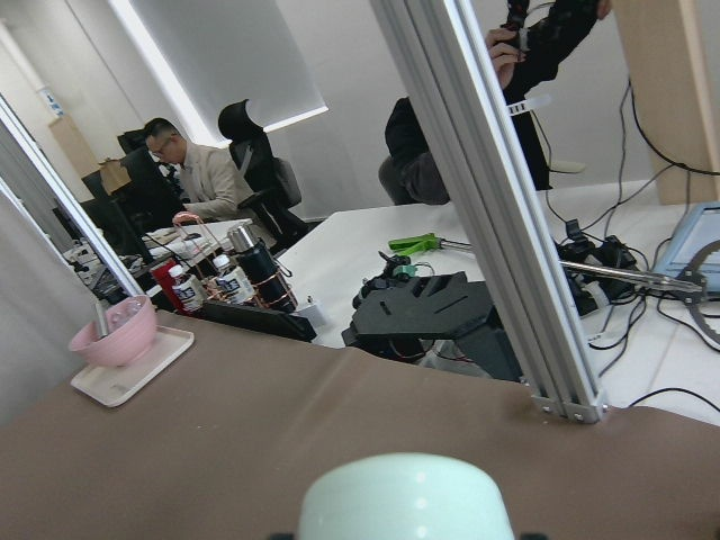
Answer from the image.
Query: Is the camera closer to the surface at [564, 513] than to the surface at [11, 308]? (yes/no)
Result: yes
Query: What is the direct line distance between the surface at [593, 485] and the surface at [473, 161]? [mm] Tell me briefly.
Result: Approximately 300 mm.
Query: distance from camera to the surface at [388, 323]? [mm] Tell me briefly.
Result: Somewhere near 791 mm.
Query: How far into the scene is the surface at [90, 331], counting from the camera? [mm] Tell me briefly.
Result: Somewhere near 1205 mm.
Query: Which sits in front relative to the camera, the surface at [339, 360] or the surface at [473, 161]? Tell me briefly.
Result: The surface at [473, 161] is the nearer one.
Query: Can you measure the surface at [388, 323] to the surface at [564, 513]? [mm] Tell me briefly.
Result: Estimated: 393 mm.
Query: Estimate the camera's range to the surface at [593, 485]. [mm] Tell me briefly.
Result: Estimated at 453 mm.
